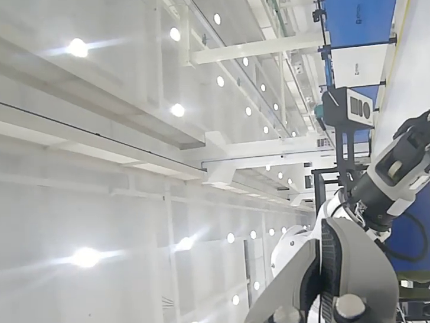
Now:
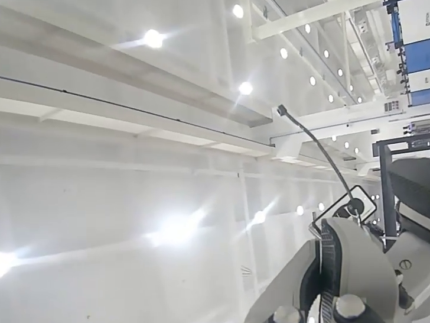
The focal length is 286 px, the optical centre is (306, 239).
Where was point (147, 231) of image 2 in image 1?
[52, 255]
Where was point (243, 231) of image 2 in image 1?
[165, 258]
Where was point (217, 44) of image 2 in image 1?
[150, 63]
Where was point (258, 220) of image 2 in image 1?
[184, 247]
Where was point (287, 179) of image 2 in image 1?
[219, 205]
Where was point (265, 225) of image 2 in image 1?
[192, 252]
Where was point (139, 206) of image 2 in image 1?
[43, 225]
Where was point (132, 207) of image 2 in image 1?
[34, 227]
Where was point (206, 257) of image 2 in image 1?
[123, 285]
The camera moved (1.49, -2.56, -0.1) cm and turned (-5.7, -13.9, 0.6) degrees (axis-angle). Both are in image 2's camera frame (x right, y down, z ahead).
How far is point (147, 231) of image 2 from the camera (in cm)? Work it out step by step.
In image 1: (52, 255)
Lens distortion: too large to triangulate
Estimated depth ~ 330.9 cm
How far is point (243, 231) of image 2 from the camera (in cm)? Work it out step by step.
In image 1: (165, 258)
Lens distortion: small
Corrected for the turn = (165, 258) rotated by (5.7, 13.9, -0.6) degrees = (244, 230)
Disparity in x = 244 - 243 = 1 px, too small to triangulate
Estimated depth ~ 454.5 cm
